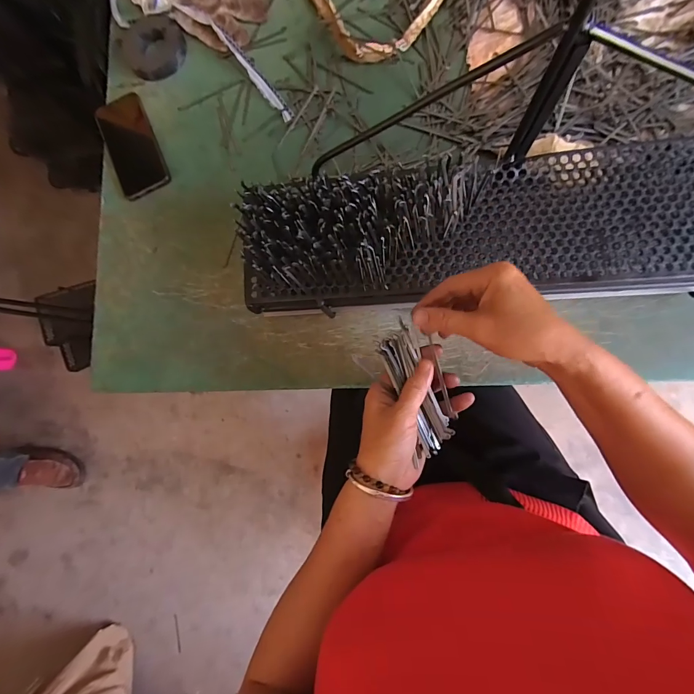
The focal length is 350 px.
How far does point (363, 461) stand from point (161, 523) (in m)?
1.117

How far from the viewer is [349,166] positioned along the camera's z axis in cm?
49.4

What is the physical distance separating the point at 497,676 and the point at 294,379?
0.343 metres

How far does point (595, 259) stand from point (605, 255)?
0.041ft

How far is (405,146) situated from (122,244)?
1.441 ft

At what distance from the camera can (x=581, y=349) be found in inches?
10.19

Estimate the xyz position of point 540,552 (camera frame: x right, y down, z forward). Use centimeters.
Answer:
(14.7, 15.6, 26.7)

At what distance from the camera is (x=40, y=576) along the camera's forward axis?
47.09 inches

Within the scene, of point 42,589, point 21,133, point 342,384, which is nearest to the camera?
point 342,384

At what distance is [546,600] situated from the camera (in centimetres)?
23.1

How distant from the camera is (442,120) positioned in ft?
1.585

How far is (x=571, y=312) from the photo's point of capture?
0.434 metres

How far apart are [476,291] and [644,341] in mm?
277

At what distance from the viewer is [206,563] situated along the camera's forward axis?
1.070 metres

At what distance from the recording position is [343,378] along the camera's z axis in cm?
46.1

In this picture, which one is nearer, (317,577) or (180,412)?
(317,577)

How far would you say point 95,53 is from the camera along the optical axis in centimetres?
56.4

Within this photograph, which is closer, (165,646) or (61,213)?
(165,646)

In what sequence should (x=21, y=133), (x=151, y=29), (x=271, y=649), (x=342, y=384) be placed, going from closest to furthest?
(x=271, y=649)
(x=342, y=384)
(x=151, y=29)
(x=21, y=133)

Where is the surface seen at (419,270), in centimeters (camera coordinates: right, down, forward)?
(7.9, -8.3, 38.4)

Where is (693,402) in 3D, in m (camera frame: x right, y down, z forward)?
(0.907, 0.144, 0.922)

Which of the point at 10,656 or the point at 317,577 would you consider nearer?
the point at 317,577

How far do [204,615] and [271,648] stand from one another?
101.0cm
